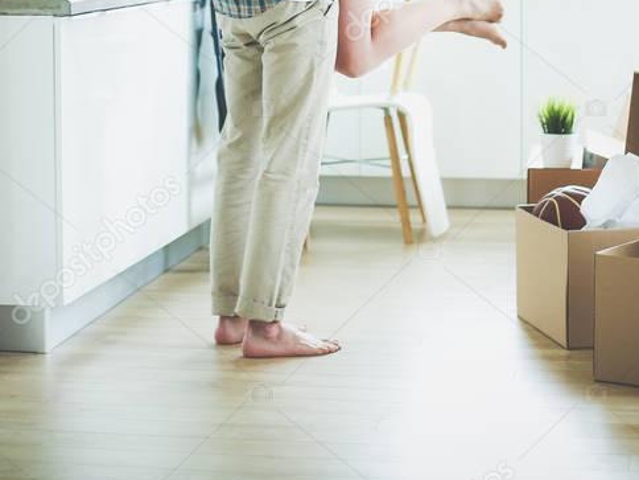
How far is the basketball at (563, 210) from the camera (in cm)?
338.7
